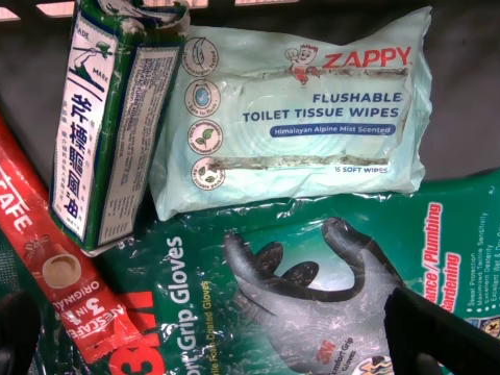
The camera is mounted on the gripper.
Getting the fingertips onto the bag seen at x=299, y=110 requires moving 36 mm to the right, 39 mm up and 69 mm forward.
